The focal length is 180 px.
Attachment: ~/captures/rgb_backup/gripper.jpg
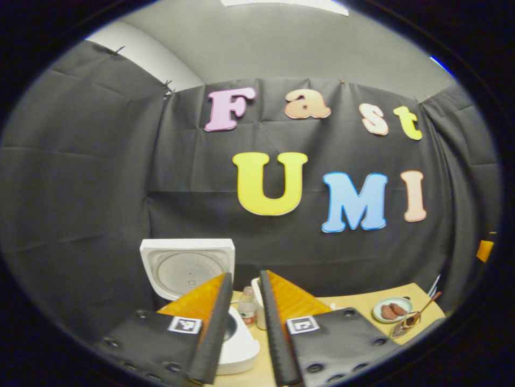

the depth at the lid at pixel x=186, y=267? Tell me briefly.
It's 16.6 inches away.
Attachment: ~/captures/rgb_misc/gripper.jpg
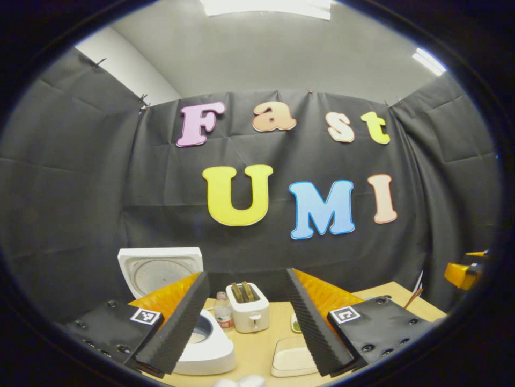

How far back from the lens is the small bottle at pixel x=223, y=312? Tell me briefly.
18.9 inches, roughly.
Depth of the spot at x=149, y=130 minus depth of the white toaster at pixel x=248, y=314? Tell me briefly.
Around 19.3 inches deeper.
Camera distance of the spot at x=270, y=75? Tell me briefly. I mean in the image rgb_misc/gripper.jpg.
77.0 inches from the camera.
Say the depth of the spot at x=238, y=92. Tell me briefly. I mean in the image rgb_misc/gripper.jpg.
Looks like 39.7 inches.
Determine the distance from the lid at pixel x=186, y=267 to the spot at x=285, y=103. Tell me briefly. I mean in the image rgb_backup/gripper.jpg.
Around 40.0 inches, point to point.
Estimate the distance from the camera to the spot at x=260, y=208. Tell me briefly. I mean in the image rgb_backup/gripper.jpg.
Estimated at 32.2 inches.
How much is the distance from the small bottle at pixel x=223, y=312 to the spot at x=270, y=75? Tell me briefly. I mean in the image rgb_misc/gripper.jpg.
Straight line: 114.0 inches.
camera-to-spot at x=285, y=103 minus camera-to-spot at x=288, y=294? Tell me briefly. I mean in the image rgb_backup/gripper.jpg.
By about 30.1 inches.
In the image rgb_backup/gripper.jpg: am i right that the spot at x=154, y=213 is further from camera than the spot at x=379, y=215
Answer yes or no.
yes
